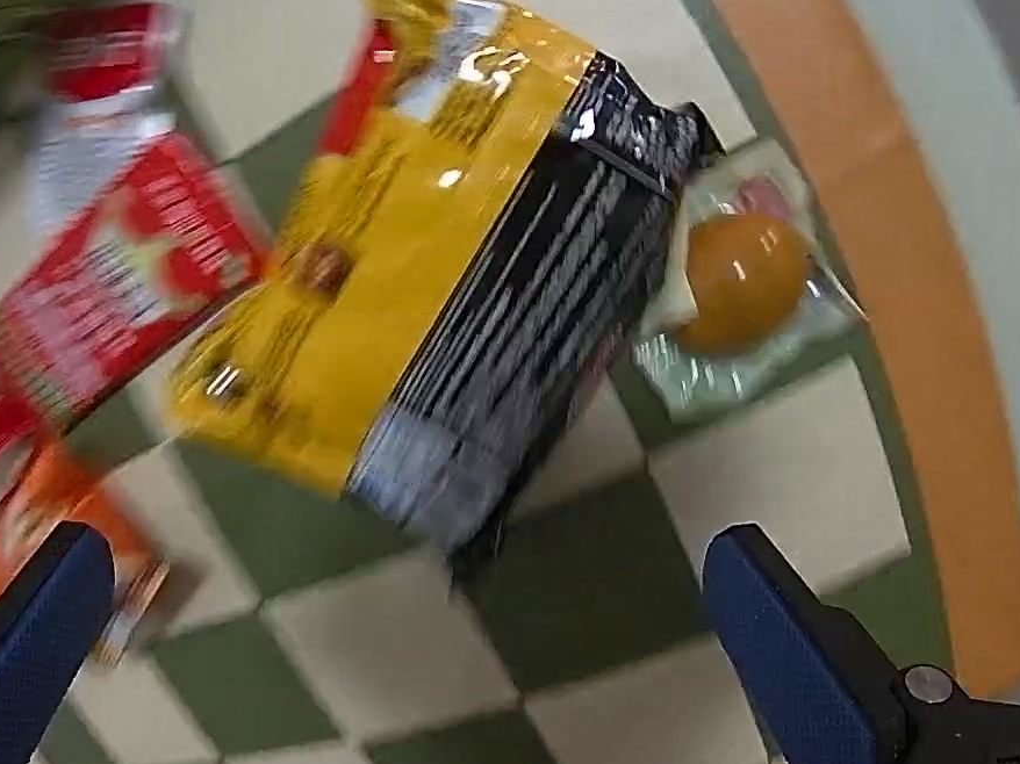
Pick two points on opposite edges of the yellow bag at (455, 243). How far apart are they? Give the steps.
Real span: about 15.0 cm
Endpoints: (339, 494), (558, 25)
Span in the image = sqrt((558 - 339)^2 + (494 - 25)^2) = 518 px
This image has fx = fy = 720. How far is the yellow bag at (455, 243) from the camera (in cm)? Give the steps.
Distance from the camera = focal length * real span / span in the image = 720 * 15.0 / 518 = 20.8 cm
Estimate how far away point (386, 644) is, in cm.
24.5
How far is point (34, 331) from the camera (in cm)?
26.0
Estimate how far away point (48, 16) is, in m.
0.230
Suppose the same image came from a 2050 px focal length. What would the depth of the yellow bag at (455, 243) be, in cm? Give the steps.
Distance from the camera = focal length * real span / span in the image = 2050 * 15.0 / 518 = 59.4 cm
